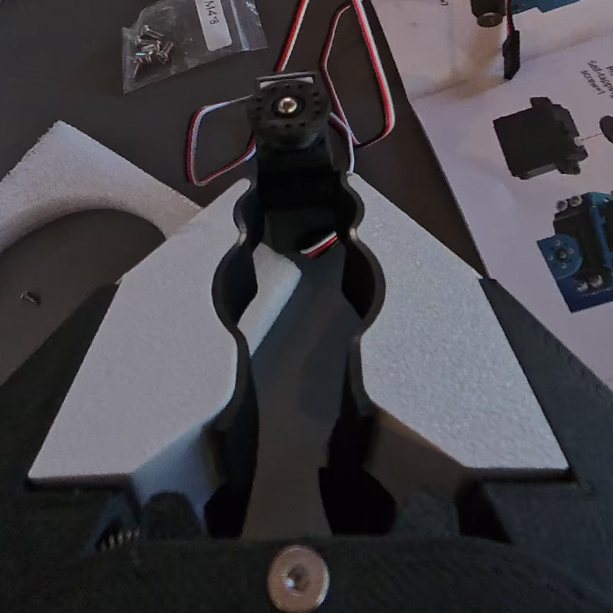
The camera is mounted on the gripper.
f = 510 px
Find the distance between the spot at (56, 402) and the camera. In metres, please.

Maybe 0.076 m.

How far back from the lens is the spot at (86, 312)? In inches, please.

Looks like 3.5 in.

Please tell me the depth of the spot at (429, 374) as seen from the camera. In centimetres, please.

Its depth is about 7.9 cm.

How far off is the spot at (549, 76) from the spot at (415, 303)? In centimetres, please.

About 12.2 cm, straight-line.

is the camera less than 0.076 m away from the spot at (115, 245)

No

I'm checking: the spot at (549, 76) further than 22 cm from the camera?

No

